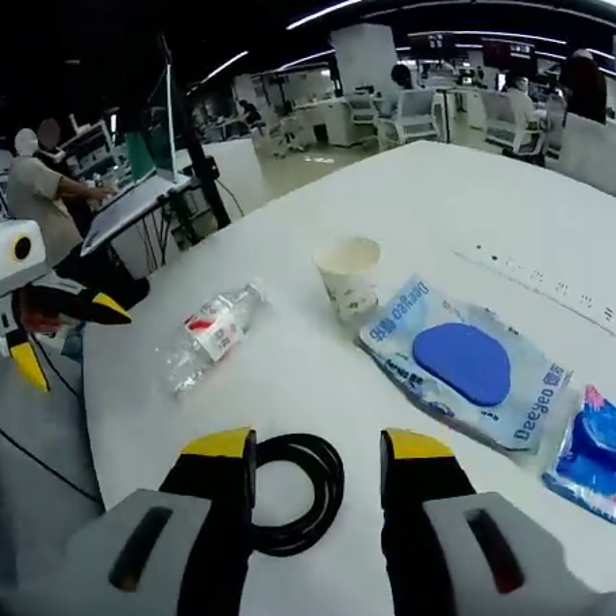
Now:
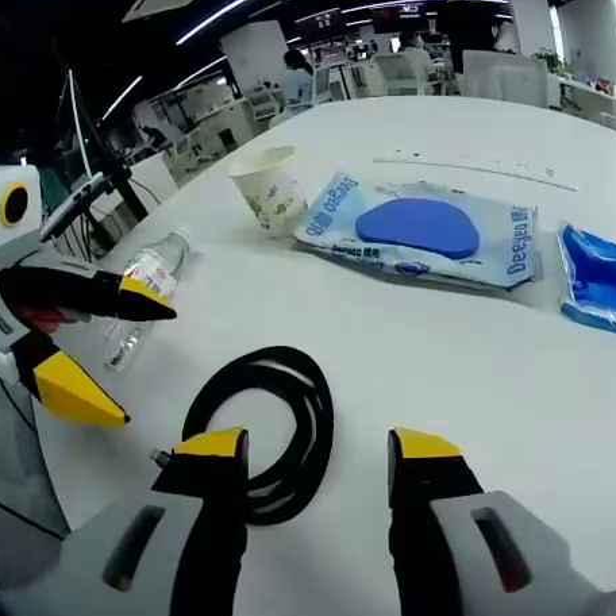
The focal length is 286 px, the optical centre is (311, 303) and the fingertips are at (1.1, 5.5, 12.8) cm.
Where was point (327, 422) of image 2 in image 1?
[335, 503]
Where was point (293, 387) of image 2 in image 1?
[319, 471]
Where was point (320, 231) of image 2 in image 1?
[382, 336]
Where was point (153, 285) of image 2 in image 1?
[224, 338]
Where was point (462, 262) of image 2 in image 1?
[483, 413]
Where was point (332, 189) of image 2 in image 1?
[404, 295]
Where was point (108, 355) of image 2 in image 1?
[172, 387]
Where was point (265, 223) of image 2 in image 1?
[336, 308]
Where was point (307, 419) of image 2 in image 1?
[322, 498]
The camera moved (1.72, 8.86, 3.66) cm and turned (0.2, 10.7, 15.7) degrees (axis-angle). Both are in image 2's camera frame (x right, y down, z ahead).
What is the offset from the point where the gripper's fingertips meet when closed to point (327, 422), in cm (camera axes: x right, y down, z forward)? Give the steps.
Same point in image 1: (335, 503)
Lens distortion: too large to triangulate
Estimated depth ≈ 14.1 cm
Right of the camera ≈ 0.8 cm
Down from the camera ≈ 6.3 cm
From the fingertips = (right, down, depth) - fingertips = (0.8, 6.3, 14.1) - (1.1, 5.5, 12.8) = (-0.3, 0.8, 1.3) cm
Between the fingers? maybe
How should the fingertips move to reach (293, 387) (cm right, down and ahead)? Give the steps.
Same point in image 1: (319, 471)
Lens distortion: too large to triangulate
Estimated depth ≈ 16.6 cm
Right of the camera = (x - centre x) × depth / focal length = (293 - 311) × 16.6 / 286 = -1.0 cm
Down from the camera = (y - centre y) × depth / focal length = (387 - 303) × 16.6 / 286 = 4.9 cm
From the fingertips = (right, down, depth) - fingertips = (-1.0, 4.9, 16.6) - (1.1, 5.5, 12.8) = (-2.1, -0.6, 3.8) cm
Between the fingers? no
